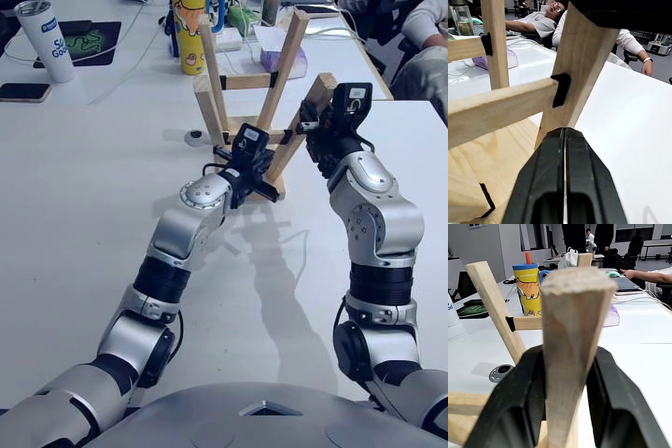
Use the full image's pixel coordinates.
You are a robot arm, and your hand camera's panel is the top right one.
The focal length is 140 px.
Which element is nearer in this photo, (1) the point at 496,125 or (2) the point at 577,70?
(1) the point at 496,125

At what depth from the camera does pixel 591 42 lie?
0.309 feet

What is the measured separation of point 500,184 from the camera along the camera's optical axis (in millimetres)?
177

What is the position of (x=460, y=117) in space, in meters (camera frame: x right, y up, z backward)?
(-0.045, -0.003, -0.064)

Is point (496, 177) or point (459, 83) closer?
point (496, 177)

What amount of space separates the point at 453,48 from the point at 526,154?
16.9cm

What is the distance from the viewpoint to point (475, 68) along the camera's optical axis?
508mm

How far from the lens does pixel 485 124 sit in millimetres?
78

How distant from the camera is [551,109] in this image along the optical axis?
0.433ft

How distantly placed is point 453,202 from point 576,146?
0.371 ft

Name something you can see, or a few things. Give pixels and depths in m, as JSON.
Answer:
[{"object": "leg", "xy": [579, 70], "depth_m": 0.105}]

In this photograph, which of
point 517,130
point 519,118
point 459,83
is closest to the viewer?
point 519,118

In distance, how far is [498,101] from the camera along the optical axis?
0.07 metres

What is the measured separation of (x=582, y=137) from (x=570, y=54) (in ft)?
0.21

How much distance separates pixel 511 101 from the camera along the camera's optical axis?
0.264 ft

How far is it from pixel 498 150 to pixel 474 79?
1.071ft

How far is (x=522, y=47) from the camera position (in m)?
0.74

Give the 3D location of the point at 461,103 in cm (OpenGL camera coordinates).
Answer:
(-4.5, 0.4, -6.6)
